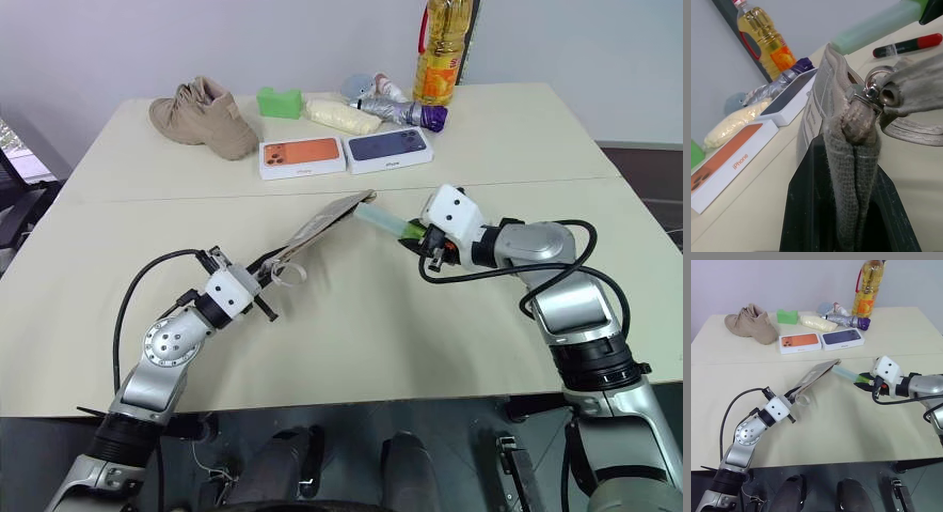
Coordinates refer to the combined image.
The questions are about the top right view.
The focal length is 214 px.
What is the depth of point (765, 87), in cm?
52.4
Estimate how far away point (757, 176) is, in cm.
28.2
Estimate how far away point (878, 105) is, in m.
0.061
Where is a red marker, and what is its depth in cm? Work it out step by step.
Position in the image: (907, 45)
Opposite edges: (873, 54), (942, 38)
Size in the image = √((942 - 873)² + (54 - 38)²) = 71 px
Real size ≈ 11.8 cm
Depth = focal length · real size / size in the image = 214 · 11.8 / 71 = 35.6 cm
